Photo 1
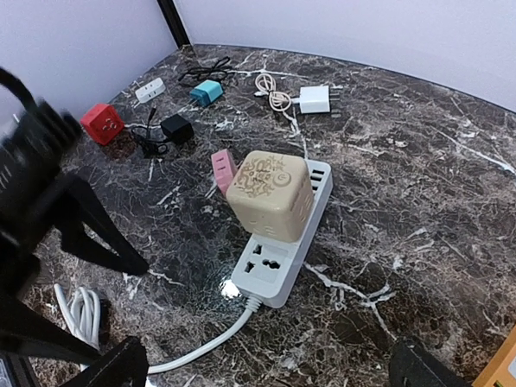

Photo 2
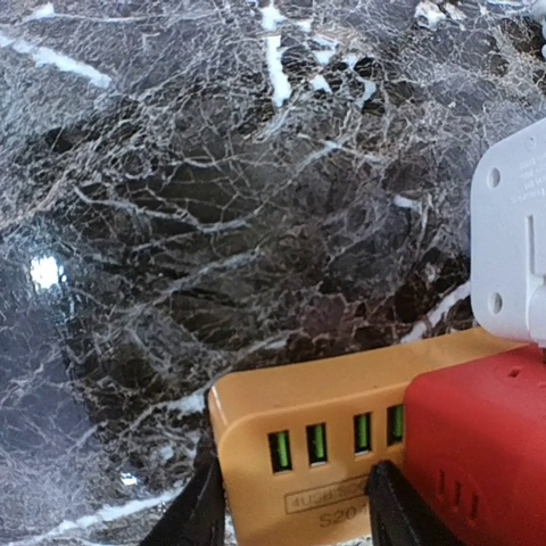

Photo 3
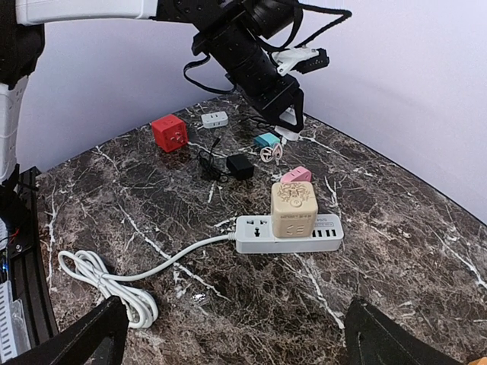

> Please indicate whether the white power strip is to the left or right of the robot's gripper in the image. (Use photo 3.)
right
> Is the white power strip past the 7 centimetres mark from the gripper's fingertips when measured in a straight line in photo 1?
yes
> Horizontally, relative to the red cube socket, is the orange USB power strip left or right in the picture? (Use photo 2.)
left
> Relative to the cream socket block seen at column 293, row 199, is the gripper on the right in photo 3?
no
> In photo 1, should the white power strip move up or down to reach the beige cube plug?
up
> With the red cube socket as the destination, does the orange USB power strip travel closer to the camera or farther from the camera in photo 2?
closer
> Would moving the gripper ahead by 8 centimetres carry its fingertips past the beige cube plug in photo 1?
no
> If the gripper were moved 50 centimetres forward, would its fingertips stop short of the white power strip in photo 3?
no
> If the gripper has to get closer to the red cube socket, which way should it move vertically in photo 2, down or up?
up
